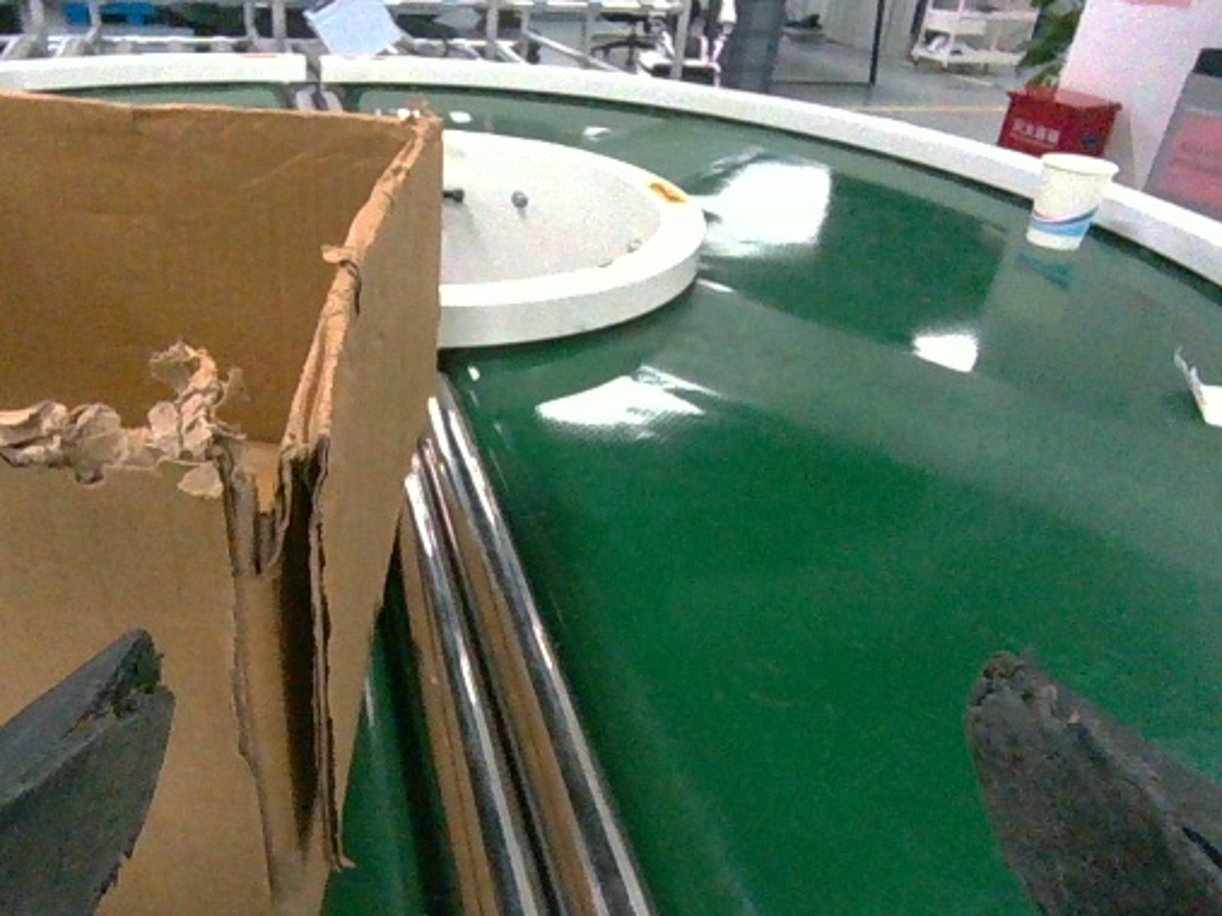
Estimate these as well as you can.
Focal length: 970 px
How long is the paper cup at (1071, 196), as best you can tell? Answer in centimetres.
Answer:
about 10.0 centimeters
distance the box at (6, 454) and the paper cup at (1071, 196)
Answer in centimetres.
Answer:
about 109.6 centimeters
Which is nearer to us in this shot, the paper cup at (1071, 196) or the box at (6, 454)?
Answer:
the box
